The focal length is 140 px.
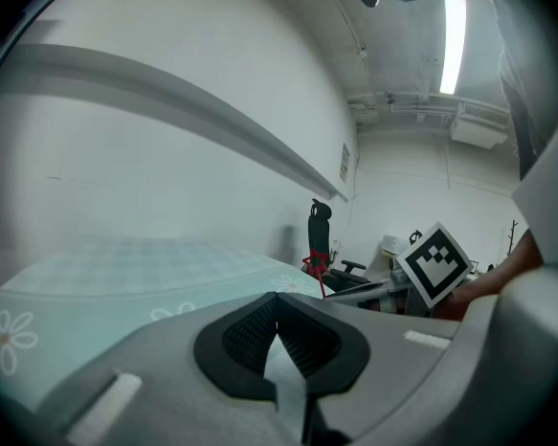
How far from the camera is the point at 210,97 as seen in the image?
1.685 feet

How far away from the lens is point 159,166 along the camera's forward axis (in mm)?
541

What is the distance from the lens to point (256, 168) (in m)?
1.01

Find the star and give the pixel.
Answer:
(317, 264)

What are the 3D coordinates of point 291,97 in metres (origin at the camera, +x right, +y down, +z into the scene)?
(0.100, -0.960, 0.893)

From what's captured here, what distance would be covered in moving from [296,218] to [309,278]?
3.260 ft

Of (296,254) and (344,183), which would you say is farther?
(344,183)

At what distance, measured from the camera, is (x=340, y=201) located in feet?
7.82

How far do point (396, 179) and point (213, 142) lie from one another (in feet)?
9.29

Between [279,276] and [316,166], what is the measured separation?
1182 millimetres

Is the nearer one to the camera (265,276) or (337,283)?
(265,276)

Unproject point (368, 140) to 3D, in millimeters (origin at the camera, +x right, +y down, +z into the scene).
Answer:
(1808, -1657, 2403)

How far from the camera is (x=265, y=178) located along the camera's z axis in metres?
1.10

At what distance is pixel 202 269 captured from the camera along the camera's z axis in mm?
462

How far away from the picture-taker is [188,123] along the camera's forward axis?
58.2 cm

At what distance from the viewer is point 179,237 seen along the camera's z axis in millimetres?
696

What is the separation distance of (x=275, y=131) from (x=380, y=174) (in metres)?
2.39

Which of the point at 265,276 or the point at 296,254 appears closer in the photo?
the point at 265,276
